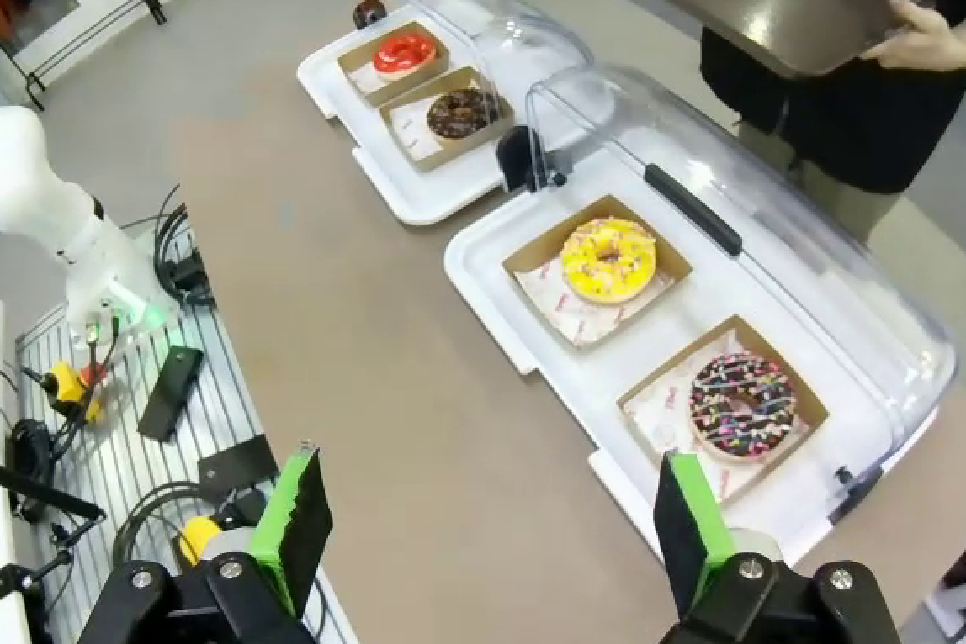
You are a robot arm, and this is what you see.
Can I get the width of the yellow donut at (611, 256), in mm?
Roughly 91mm
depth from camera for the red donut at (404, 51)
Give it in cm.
Roughly 84.9cm
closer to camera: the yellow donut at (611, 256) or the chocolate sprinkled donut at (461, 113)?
The yellow donut
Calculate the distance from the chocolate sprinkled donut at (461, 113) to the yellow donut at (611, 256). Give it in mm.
Roughly 292mm
